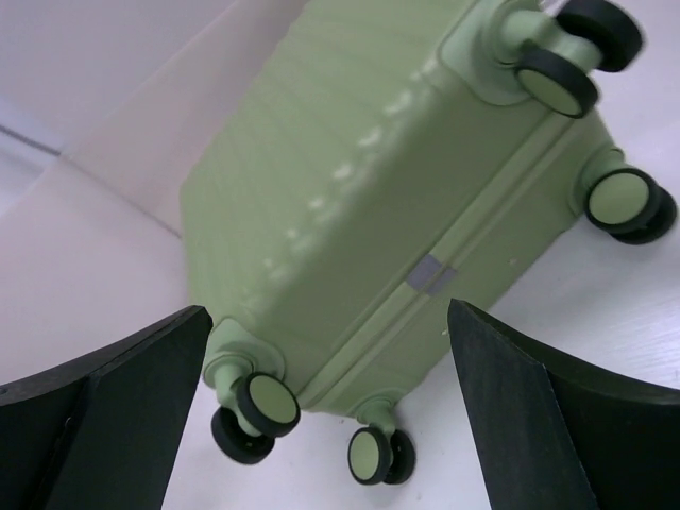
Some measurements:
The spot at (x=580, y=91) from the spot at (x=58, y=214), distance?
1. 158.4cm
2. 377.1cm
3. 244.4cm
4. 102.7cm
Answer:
4. 102.7cm
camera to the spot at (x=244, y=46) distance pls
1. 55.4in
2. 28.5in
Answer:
2. 28.5in
